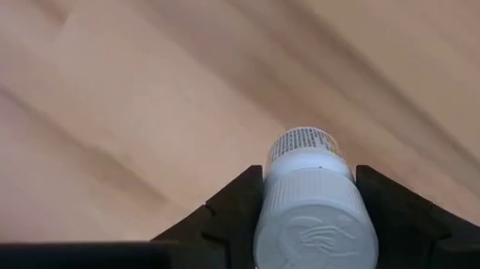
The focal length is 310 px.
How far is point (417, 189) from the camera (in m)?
0.255
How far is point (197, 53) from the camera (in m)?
0.229
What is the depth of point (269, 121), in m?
0.241
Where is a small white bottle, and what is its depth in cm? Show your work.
Location: (316, 240)
Endpoints: (262, 210), (366, 210)
Apparent size = 366 - 262 = 104 px
Real size ≈ 2.7 cm
Depth = focal length * real size / apparent size = 310 * 2.7 / 104 = 8.0 cm
